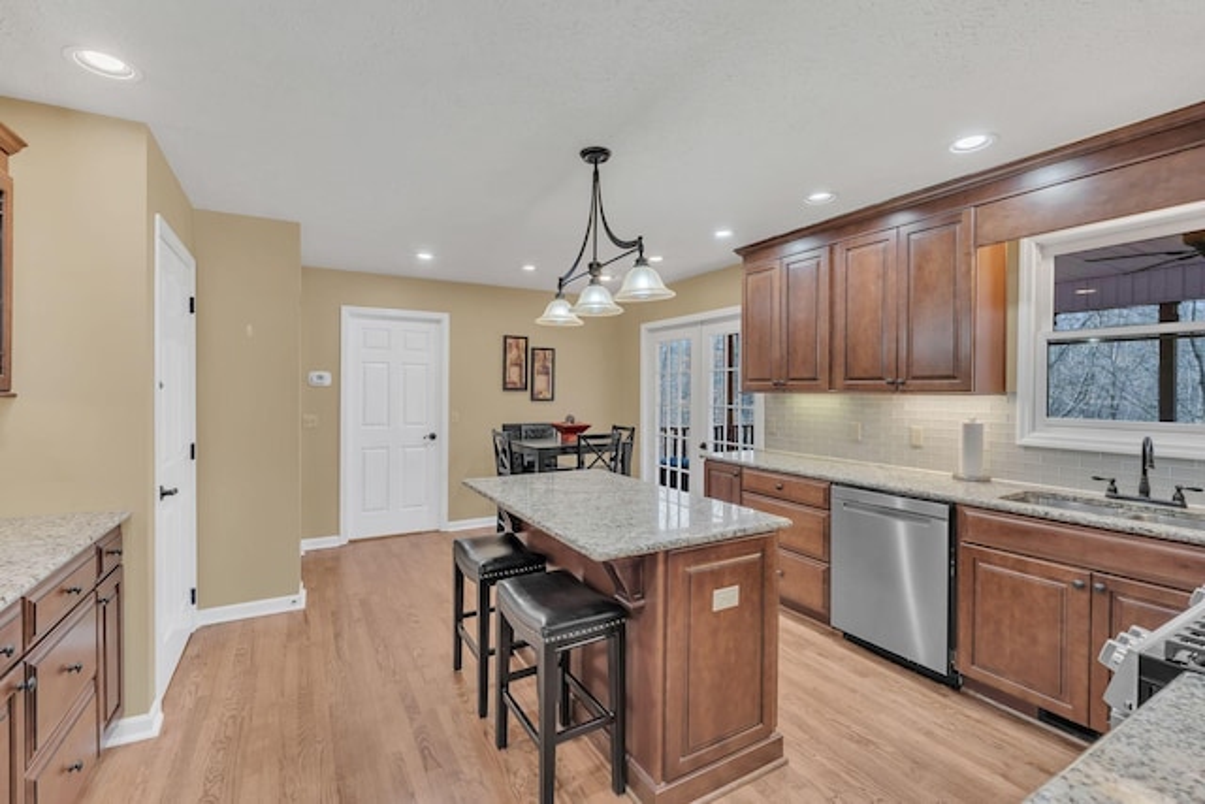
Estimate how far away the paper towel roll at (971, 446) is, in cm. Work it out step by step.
Opposite edges: (970, 419), (971, 481)
Real span: about 32.8 cm
Span in the image = sqrt((971 - 970)^2 + (481 - 419)^2) = 62 px
Focal length: about 570 px
Distance = focal length * real span / span in the image = 570 * 32.8 / 62 = 301.5 cm
